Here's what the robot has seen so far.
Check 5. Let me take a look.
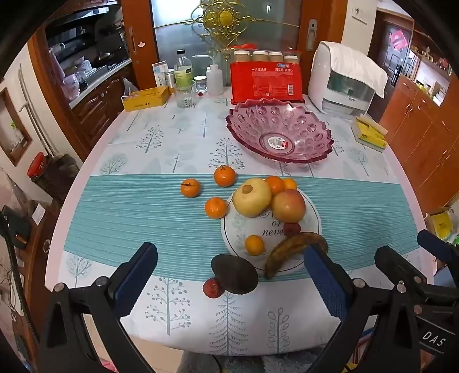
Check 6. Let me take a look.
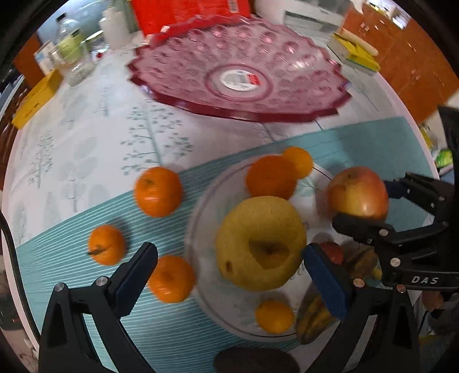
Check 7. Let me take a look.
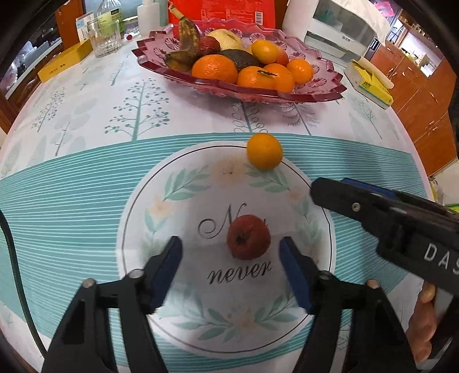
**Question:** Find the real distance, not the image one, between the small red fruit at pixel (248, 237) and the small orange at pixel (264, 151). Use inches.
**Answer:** 2.9 inches

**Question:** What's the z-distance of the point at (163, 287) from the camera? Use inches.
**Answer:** 2.9 inches

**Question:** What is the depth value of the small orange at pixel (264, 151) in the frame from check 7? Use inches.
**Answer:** 5.8 inches

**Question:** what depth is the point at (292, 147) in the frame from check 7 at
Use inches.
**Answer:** 7.4 inches

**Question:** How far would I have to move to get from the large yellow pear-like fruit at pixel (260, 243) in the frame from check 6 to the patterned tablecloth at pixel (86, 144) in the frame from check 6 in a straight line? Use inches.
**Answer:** 10.0 inches

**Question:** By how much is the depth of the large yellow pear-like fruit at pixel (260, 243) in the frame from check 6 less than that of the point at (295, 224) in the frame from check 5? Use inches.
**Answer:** 7.5 inches

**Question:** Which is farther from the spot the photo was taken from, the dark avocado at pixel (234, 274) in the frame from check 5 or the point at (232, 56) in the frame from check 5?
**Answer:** The point at (232, 56) in the frame from check 5

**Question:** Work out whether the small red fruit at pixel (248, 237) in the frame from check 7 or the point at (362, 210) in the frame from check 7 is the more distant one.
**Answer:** The small red fruit at pixel (248, 237) in the frame from check 7

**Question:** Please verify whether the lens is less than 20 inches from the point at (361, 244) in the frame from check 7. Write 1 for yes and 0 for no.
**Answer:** 1

